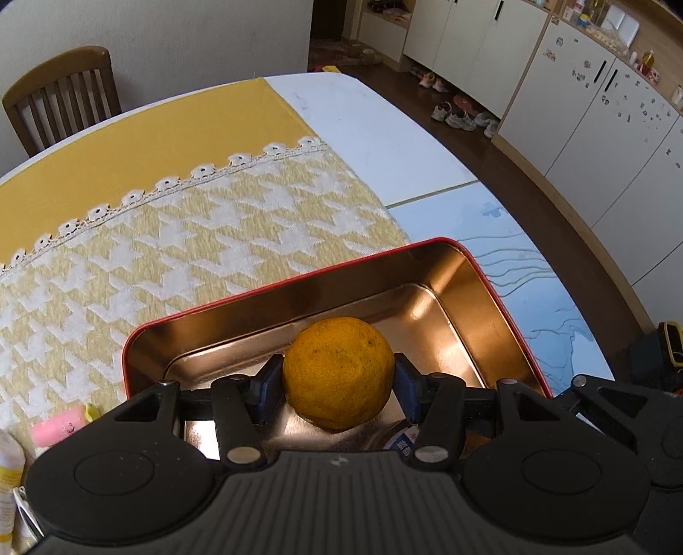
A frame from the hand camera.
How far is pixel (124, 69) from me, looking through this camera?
645 millimetres
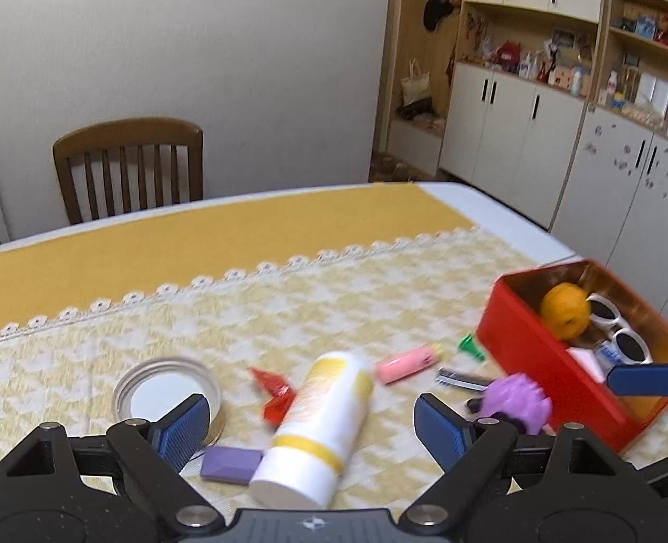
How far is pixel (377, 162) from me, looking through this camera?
3043 millimetres
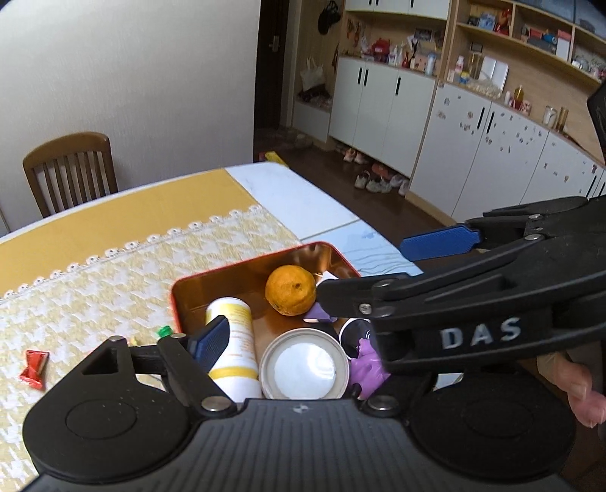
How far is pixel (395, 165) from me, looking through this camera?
2063 millimetres
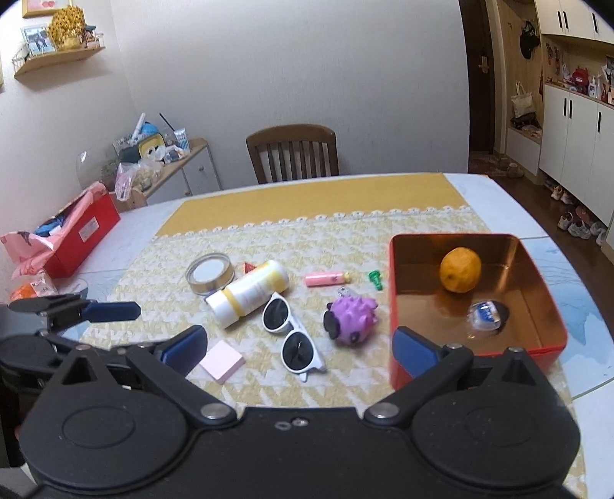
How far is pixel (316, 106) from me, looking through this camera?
1138 millimetres
